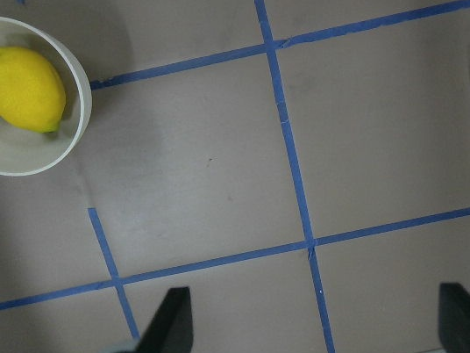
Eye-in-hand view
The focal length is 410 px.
depth of the yellow lemon seen at (x=32, y=90)
Answer:
396 millimetres
Before grasping the yellow lemon seen at (x=32, y=90), what lateral and vertical alignment move is needed?
Answer:
Left 256 millimetres, up 87 millimetres
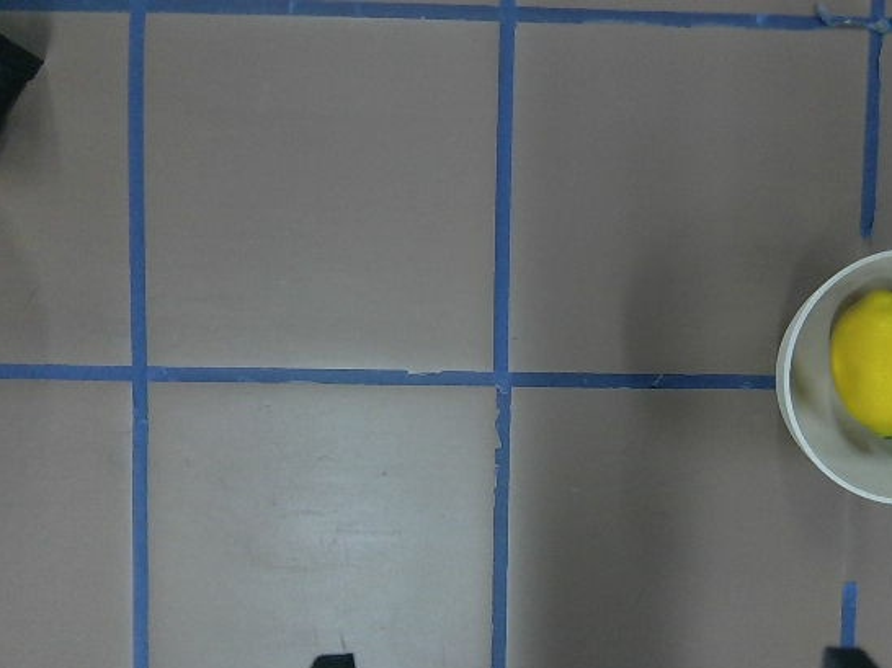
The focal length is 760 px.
depth of the yellow lemon seen at (x=886, y=343)
Answer:
455 millimetres
Before grasping the yellow lemon seen at (x=886, y=343), what lateral and vertical alignment move is needed?
Answer:
Right 202 millimetres, up 54 millimetres
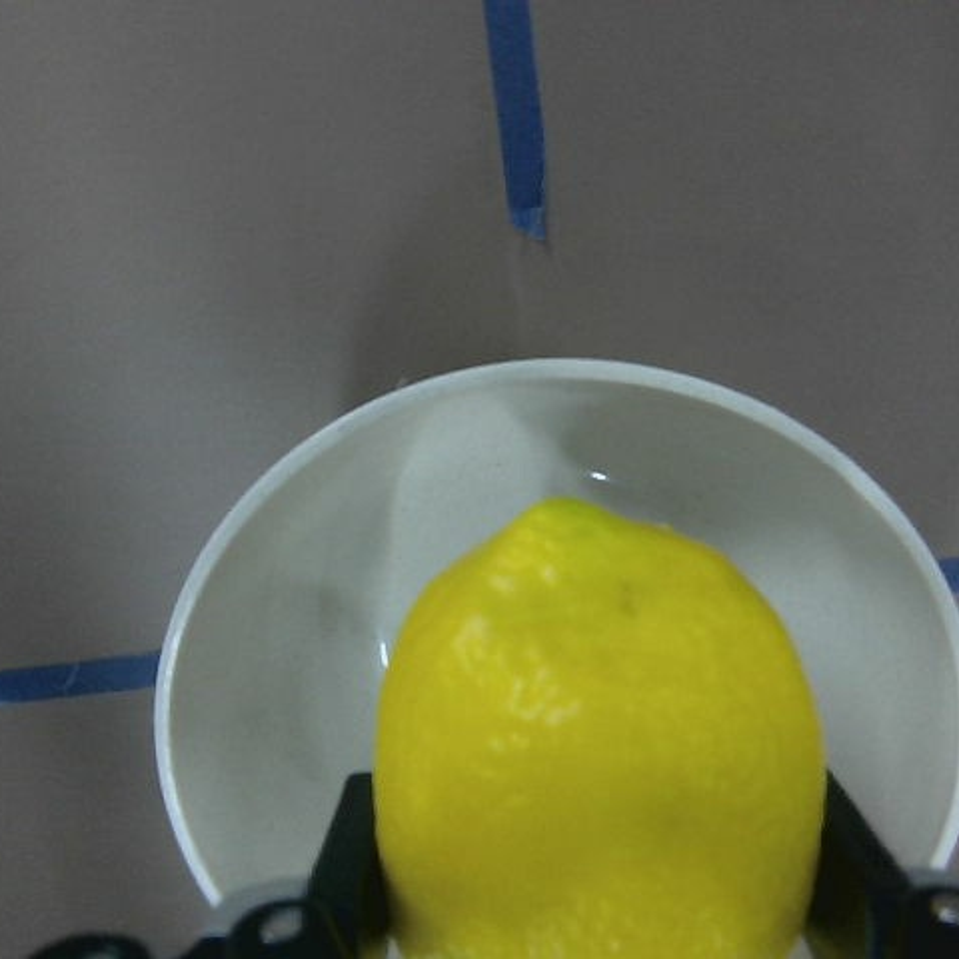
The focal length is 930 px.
depth of the yellow lemon seen at (x=600, y=754)
Answer:
128 millimetres
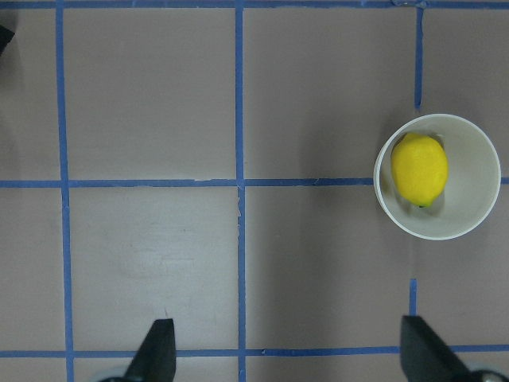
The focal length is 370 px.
depth of the yellow lemon seen at (x=417, y=159)
Answer:
453 millimetres
